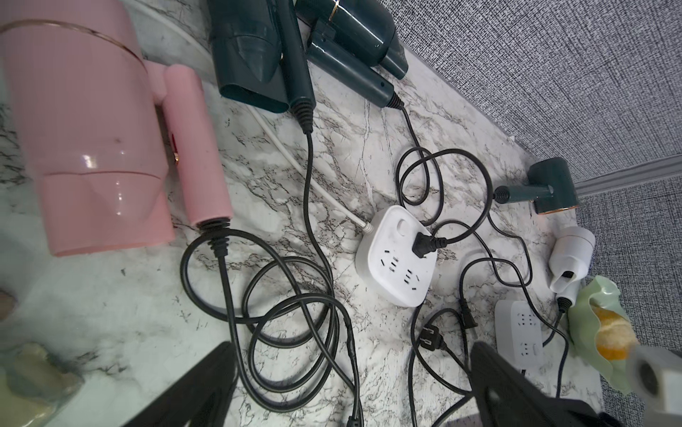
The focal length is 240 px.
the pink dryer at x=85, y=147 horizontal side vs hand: Left.
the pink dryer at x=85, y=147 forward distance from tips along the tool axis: 7.3 centimeters.
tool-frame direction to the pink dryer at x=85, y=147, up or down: Up.
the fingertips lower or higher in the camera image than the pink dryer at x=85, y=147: Lower.
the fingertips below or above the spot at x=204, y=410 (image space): Above.
